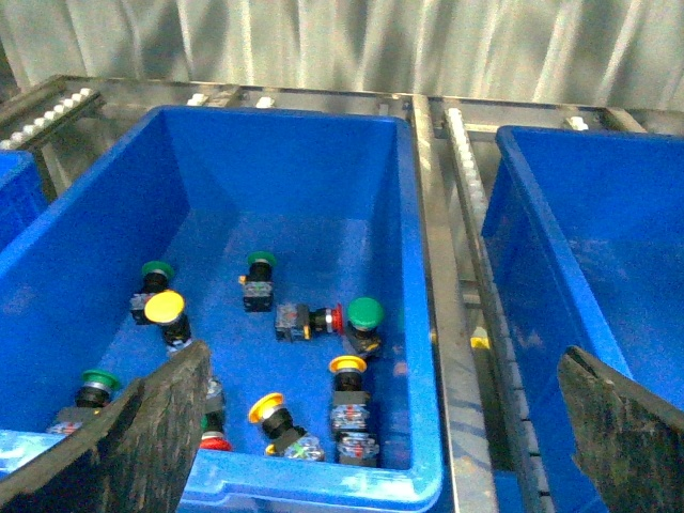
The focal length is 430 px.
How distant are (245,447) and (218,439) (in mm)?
31

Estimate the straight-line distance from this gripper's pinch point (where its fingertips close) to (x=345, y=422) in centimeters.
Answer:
32.0

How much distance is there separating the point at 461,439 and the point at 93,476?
357mm

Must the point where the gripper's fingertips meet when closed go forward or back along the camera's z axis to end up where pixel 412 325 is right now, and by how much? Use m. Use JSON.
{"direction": "forward", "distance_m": 0.225}

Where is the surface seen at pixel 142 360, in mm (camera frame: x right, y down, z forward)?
(-223, 110, 476)

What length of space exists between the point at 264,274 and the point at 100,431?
490 millimetres

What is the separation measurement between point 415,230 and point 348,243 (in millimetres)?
231

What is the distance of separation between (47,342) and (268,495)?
0.29 metres

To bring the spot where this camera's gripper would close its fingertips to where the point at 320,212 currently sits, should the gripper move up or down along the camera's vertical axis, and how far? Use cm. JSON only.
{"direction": "up", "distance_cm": 10.4}

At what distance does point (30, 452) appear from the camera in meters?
0.26

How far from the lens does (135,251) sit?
54.0 cm

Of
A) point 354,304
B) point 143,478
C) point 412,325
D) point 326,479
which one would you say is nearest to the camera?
point 143,478

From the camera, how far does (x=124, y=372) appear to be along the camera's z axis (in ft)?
1.51

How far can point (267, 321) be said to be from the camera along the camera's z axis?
1.733 feet

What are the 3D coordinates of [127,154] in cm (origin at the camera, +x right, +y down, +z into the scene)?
(-25.9, -13.1, 51.5)

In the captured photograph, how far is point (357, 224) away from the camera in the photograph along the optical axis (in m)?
0.69

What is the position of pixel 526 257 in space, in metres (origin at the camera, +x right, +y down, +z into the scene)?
(0.201, -0.006, 0.461)

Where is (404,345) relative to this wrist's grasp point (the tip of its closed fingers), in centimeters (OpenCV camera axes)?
(3.8, 4.0, 21.4)

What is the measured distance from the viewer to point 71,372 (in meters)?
0.42

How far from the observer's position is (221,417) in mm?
414

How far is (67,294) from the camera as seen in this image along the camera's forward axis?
0.41 meters

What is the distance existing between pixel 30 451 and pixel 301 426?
0.22 m

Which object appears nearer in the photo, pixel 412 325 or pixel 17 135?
pixel 412 325

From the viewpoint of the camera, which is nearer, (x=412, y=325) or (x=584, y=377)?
(x=584, y=377)

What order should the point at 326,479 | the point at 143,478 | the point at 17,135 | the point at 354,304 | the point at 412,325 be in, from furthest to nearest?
the point at 17,135 > the point at 354,304 > the point at 412,325 > the point at 326,479 > the point at 143,478

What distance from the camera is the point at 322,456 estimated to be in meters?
0.38

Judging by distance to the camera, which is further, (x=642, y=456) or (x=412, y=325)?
(x=412, y=325)
